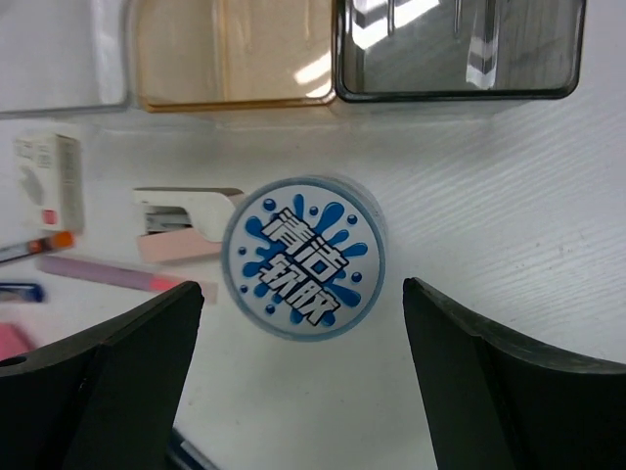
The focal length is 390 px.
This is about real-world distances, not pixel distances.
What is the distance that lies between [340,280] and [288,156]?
0.09 m

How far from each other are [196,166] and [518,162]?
171 mm

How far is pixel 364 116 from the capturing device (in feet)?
0.65

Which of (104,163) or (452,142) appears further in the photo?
(104,163)

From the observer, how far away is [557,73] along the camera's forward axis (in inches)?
5.06

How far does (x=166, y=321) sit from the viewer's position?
11.5 centimetres

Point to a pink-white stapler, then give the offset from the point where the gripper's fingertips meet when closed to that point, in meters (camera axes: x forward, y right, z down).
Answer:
[186,223], offset (0.053, -0.062, -0.027)

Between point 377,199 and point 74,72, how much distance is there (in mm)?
190

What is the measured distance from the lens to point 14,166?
241 mm

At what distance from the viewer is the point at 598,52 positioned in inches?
6.98

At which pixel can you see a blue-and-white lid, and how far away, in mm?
(303, 257), 147 mm

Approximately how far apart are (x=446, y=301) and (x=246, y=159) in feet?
0.46

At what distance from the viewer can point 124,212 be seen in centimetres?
23.3

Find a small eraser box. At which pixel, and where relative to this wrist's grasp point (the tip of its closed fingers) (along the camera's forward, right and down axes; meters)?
(44, 177), offset (0.072, -0.151, -0.054)

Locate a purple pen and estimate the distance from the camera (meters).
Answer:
[108, 272], 0.236 meters

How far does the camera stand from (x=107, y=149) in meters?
0.23

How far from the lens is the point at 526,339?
0.287 feet

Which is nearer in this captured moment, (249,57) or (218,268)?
(249,57)

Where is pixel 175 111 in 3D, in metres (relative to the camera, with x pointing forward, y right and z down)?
(0.150, -0.054, -0.049)

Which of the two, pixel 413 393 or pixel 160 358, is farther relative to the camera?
pixel 413 393

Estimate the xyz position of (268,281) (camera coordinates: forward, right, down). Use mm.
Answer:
(150, -18, 17)
